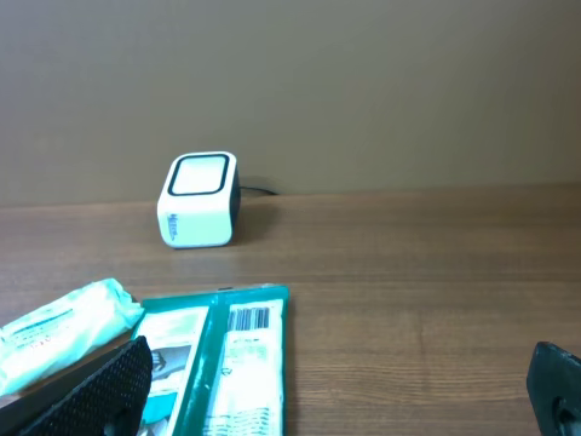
With respect to the fingertips, the pale pouch shows up on the left side of the frame.
the location of the pale pouch located at x=57, y=333 relative to the green packet located at x=213, y=332, in camera left/right, up/down, forward/back: 130mm left, 0mm down and 5mm back
